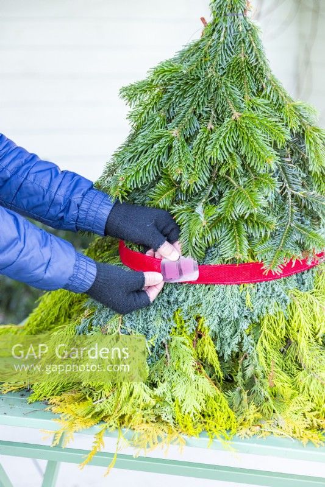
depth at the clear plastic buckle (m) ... 1.26
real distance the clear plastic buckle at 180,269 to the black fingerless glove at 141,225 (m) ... 0.10
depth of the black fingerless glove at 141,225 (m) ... 1.27
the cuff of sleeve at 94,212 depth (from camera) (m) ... 1.31
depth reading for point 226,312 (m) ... 1.26
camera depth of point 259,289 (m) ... 1.27
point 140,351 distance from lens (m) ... 1.28
